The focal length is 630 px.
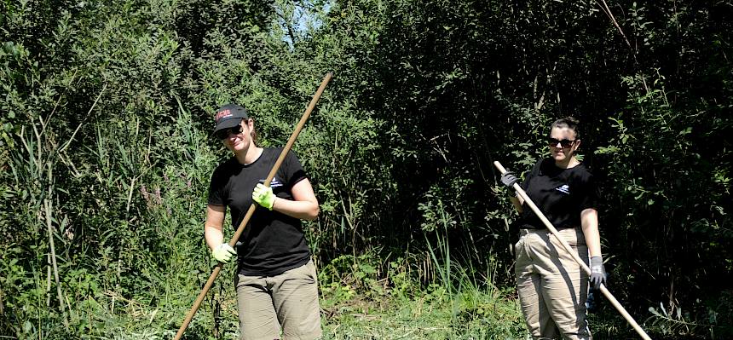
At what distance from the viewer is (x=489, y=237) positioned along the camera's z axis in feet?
19.8

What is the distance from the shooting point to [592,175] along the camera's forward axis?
135 inches

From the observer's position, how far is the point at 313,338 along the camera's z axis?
3191 mm

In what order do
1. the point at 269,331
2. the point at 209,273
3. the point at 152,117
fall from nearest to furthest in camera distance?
the point at 269,331, the point at 209,273, the point at 152,117

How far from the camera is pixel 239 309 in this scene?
3.25m

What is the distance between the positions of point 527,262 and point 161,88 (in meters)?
4.60

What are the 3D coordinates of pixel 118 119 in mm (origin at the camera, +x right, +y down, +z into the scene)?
(-2270, -461, 5812)

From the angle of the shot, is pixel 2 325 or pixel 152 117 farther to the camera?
pixel 152 117

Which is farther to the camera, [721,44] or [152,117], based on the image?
[152,117]

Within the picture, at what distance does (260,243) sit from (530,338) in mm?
2107

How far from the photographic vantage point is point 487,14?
17.1ft

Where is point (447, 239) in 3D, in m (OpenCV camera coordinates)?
(0.73, 0.63, 5.72)

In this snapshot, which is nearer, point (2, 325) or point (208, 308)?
point (2, 325)

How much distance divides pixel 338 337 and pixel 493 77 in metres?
2.62

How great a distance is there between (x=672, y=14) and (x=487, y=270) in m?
2.74

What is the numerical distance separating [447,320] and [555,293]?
1.92 metres

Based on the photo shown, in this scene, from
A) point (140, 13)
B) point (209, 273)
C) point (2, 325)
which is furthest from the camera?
point (140, 13)

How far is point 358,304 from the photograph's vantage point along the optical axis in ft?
20.2

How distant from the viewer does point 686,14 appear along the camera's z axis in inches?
169

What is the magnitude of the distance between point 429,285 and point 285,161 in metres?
3.15

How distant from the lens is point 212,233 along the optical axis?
3428 millimetres

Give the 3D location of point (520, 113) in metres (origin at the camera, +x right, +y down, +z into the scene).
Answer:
(1.28, -0.47, 5.29)

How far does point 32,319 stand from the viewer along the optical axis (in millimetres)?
4398
